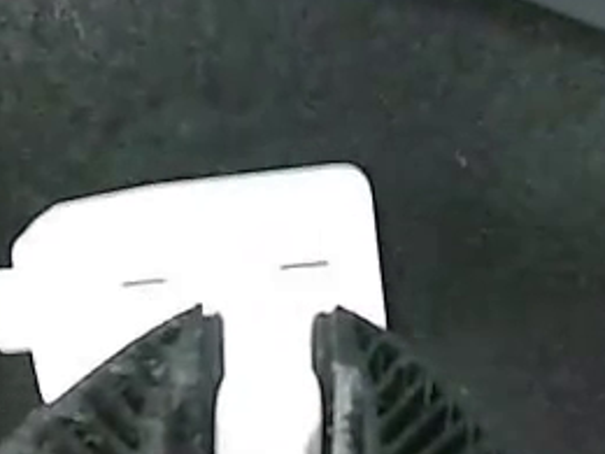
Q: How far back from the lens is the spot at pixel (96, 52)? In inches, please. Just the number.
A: 5.7
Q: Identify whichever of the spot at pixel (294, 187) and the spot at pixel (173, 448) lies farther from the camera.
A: spot at pixel (294, 187)
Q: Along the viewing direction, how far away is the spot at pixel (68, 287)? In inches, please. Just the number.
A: 5.4
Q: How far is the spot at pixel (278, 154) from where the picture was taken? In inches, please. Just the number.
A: 5.8
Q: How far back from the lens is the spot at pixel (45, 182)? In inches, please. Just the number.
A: 6.0
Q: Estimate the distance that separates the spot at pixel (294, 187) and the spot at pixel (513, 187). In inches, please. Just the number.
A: 1.2
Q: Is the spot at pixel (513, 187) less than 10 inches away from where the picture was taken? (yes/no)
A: Yes
